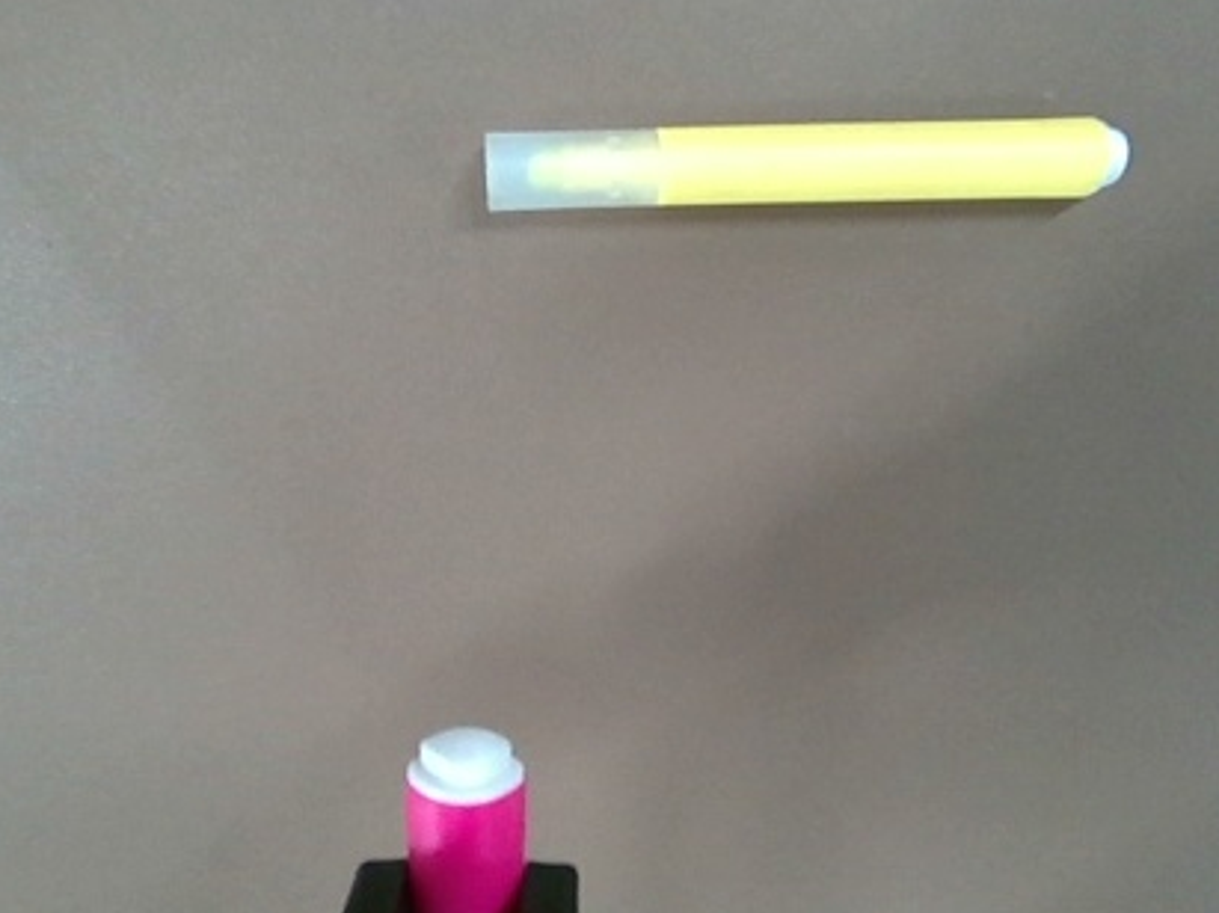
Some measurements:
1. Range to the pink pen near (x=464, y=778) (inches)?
Somewhere near 5.6 inches.
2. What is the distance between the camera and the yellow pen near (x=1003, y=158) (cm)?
About 23.7 centimetres.
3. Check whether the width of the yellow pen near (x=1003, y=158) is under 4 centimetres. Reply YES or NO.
YES.
